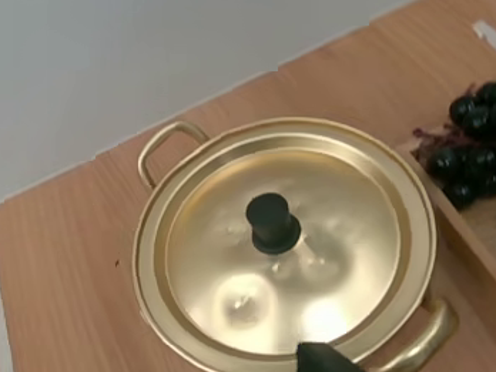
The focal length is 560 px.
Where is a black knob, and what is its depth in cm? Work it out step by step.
Position in the image: (277, 227)
Opposite edges: (263, 193), (282, 252)
Apparent size = √((282 - 263)² + (252 - 193)²) = 62 px
True size ≈ 3.4 cm
Depth = focal length × true size / apparent size = 560 × 3.4 / 62 = 30.7 cm
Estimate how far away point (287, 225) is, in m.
0.296
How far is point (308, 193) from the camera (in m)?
0.324
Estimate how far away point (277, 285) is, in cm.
29.8
